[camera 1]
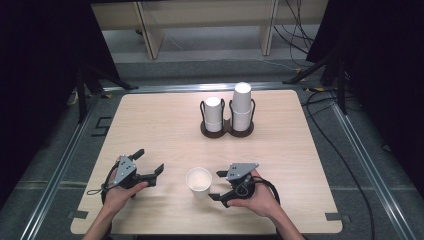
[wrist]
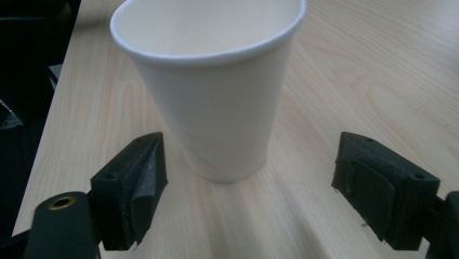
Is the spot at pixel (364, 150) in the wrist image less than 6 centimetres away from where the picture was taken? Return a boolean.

False

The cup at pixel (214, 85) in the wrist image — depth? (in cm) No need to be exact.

Approximately 8 centimetres.

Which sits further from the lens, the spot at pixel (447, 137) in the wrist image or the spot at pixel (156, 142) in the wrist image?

The spot at pixel (447, 137) in the wrist image.

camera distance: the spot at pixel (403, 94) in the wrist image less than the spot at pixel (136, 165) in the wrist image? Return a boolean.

False

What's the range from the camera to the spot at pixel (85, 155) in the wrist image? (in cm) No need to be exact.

Approximately 16 centimetres.

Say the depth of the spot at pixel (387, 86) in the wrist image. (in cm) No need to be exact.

Approximately 19 centimetres.

